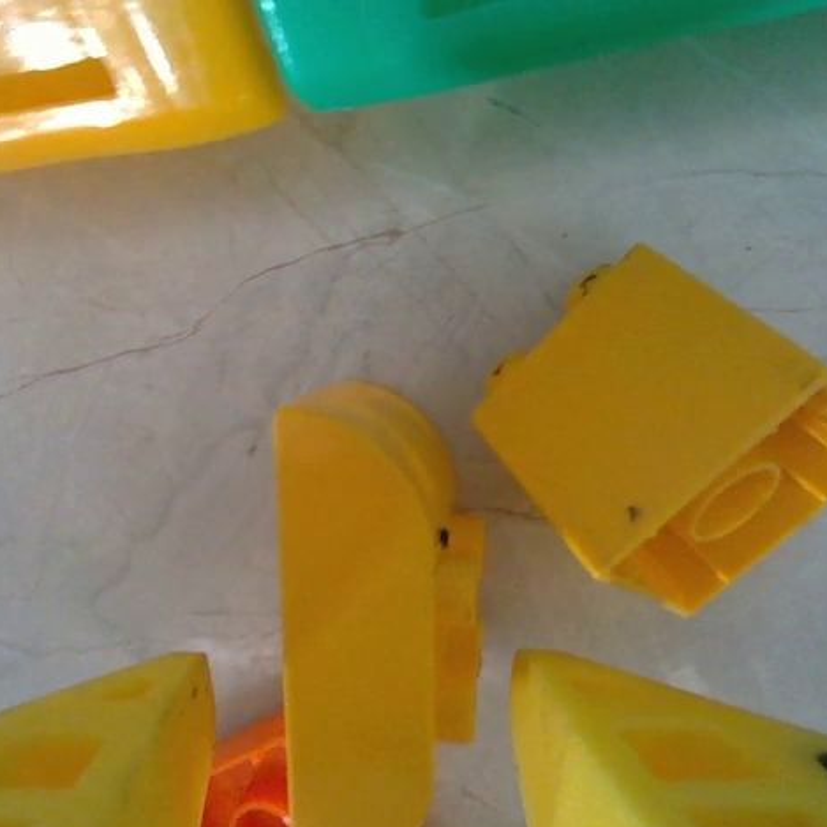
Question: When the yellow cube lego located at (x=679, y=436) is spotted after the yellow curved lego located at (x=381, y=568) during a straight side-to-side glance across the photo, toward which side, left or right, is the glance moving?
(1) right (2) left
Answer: 1

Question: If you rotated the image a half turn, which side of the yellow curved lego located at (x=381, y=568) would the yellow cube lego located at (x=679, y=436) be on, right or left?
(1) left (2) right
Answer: 1

